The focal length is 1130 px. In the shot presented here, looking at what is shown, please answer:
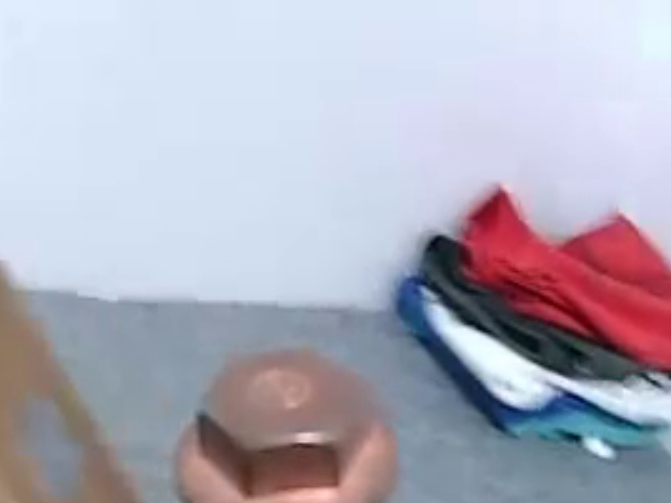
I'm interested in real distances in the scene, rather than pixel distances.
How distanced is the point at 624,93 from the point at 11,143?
0.456 metres

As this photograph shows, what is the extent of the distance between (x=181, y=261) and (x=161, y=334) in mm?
55

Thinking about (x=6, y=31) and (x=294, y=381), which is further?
(x=6, y=31)

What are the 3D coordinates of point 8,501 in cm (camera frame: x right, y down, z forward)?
(-13.1, 10.0, 45.0)

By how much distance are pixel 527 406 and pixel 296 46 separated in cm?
26.0

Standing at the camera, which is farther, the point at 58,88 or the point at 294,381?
the point at 58,88

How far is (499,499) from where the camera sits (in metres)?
0.624

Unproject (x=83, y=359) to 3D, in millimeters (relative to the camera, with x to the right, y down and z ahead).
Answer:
(-127, 55, 572)

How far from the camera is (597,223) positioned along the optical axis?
85.6 centimetres

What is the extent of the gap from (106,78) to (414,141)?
22.4 cm

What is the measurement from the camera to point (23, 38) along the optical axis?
0.540 metres

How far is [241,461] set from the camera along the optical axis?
98 mm

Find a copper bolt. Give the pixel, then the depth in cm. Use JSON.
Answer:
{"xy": [286, 454], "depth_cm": 9.8}

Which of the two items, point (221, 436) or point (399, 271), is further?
point (399, 271)

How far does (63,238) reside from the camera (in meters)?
0.609

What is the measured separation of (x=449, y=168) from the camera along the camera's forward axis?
0.760m

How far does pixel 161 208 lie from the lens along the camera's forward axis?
2.092ft

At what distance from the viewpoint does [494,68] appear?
2.409 feet
